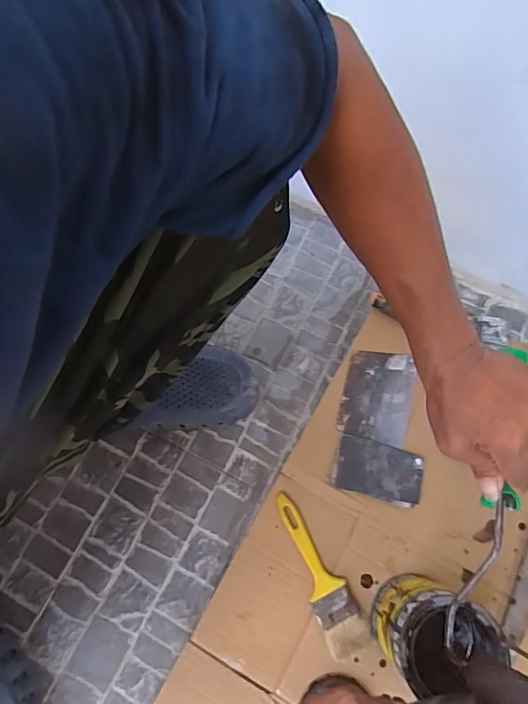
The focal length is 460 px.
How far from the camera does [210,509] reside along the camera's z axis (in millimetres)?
622

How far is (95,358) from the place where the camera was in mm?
303

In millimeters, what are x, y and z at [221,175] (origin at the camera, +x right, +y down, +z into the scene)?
(-21, -89, 233)

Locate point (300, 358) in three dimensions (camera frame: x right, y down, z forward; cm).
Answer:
(5.4, 1.0, 69.1)

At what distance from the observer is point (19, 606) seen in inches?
23.30

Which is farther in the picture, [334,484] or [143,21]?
[334,484]

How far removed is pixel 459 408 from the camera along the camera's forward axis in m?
0.370

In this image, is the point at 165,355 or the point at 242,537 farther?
the point at 242,537

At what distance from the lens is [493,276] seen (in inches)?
27.51

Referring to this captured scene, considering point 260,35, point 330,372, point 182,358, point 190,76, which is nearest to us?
point 190,76

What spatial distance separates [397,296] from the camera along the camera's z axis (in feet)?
1.200

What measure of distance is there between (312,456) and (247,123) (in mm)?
497

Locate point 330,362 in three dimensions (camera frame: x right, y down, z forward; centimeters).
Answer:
(9.9, 1.5, 69.1)

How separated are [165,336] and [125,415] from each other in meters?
0.254

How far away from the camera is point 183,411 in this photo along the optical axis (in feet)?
1.967

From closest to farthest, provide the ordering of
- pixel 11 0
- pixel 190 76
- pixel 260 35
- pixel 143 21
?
pixel 11 0 → pixel 143 21 → pixel 190 76 → pixel 260 35

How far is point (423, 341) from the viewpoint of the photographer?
0.377 metres

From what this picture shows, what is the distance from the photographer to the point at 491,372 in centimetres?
37.6

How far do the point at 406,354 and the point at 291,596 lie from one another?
36.4 cm

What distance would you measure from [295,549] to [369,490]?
12.5cm

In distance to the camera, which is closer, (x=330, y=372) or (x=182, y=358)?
(x=182, y=358)

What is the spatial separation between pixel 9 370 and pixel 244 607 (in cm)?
50.9

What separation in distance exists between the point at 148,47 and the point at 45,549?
62.7 centimetres
